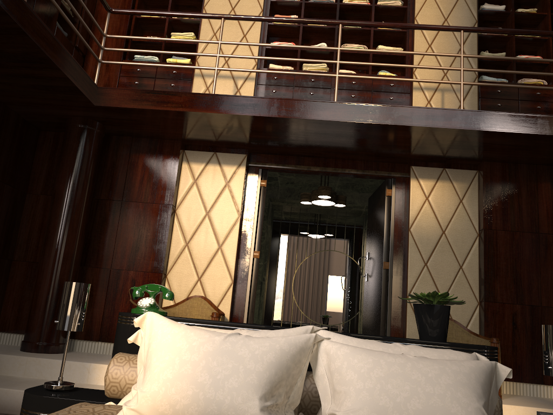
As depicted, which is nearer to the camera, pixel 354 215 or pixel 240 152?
pixel 240 152

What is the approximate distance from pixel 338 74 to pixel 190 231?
1.85 metres

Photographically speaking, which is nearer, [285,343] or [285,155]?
[285,343]

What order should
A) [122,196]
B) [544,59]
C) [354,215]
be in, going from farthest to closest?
[354,215] > [122,196] > [544,59]

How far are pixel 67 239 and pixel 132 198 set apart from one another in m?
0.67

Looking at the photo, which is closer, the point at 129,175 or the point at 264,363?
the point at 264,363

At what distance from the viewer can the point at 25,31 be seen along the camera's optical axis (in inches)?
111

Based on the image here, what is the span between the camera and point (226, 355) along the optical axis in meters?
1.22

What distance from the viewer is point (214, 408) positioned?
113 cm

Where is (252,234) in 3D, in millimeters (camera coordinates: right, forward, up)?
(-221, 4410, -246)

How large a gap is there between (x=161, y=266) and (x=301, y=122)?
1.71m

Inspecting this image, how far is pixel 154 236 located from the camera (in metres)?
4.19

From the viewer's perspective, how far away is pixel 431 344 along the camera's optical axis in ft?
6.09

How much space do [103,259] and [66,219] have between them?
50 cm

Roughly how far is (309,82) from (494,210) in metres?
2.06

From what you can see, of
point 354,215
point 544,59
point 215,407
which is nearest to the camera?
point 215,407

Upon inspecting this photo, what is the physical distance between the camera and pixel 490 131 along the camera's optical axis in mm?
3607

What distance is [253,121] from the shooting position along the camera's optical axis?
150 inches

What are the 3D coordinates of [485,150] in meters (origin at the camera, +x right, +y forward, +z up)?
(1.74, 3.98, 0.47)

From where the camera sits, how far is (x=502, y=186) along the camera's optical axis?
13.7 ft

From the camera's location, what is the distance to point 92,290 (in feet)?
13.5

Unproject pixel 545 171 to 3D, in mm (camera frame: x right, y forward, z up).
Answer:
(2340, 4171, 313)

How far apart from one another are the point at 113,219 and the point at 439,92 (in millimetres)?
3205
